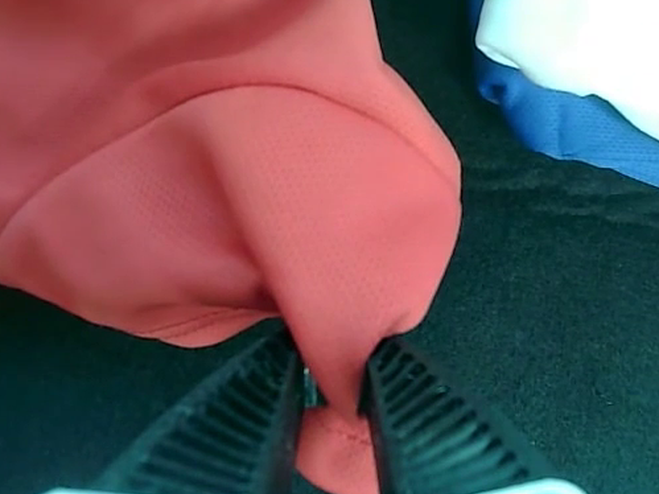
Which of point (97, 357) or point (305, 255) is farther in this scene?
point (97, 357)

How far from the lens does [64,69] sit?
0.158 meters

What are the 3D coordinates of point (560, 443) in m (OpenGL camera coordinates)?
(0.073, -0.062, -0.184)

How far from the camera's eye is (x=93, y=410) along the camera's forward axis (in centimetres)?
18.2

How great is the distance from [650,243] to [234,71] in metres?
0.142

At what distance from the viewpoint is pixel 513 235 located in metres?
0.185

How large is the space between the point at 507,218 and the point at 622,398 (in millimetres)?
69

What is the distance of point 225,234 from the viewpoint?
0.423ft

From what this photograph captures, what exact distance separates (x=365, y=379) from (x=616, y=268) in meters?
0.110

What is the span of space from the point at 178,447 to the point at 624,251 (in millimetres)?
153

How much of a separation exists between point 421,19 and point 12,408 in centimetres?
16.8

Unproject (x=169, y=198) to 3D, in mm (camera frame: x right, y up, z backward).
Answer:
(-34, 10, -132)

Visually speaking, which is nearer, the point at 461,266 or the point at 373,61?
the point at 373,61

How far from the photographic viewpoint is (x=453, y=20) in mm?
187

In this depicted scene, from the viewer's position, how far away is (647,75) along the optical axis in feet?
0.474

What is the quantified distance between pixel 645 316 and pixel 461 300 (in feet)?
0.201

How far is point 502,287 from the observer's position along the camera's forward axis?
18.5 centimetres

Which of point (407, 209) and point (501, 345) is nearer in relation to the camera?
point (407, 209)

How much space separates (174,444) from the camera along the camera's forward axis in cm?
9.3

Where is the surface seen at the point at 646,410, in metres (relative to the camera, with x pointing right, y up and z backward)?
(0.102, -0.053, -0.185)

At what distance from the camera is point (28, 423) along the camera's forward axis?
181mm
